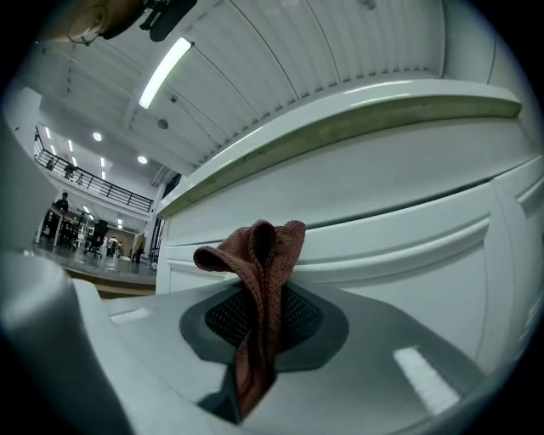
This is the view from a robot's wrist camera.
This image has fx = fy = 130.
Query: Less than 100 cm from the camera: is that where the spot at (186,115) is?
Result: no
